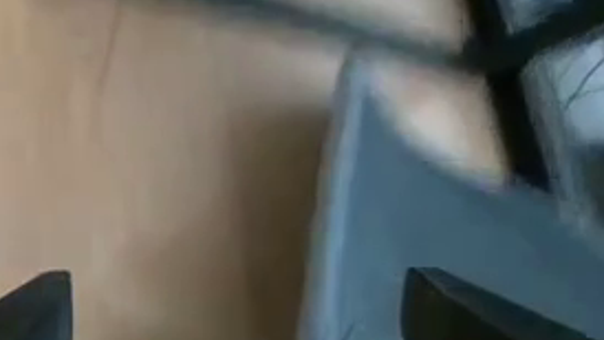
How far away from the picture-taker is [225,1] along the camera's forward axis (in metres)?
0.21

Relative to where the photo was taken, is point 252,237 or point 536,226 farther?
point 536,226

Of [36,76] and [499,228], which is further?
[499,228]

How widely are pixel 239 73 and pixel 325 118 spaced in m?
0.04

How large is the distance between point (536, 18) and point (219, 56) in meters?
0.16

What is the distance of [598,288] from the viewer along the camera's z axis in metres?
0.25

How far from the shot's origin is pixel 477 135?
1.006ft

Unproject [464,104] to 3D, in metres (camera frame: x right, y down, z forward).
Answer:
(0.064, -0.026, 0.307)

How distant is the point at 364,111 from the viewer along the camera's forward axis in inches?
8.63

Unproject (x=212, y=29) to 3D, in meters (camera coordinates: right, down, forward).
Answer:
(-0.027, -0.041, 0.207)

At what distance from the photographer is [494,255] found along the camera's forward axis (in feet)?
0.81

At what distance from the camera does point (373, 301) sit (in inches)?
8.07

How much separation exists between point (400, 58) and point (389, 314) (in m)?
0.11

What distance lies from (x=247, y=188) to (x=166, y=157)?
0.093 feet

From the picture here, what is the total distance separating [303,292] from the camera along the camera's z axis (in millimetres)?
203

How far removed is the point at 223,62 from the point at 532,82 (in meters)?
0.16

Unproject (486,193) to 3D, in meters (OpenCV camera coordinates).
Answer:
(0.060, 0.008, 0.255)

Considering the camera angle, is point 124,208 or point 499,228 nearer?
point 124,208

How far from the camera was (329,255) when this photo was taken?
5.77 inches

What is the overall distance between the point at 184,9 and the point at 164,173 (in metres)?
0.05

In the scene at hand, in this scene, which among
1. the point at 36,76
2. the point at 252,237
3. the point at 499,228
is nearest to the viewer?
the point at 36,76

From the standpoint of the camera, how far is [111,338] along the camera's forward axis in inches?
5.99

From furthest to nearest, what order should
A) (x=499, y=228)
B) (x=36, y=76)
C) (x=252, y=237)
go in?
(x=499, y=228) → (x=252, y=237) → (x=36, y=76)
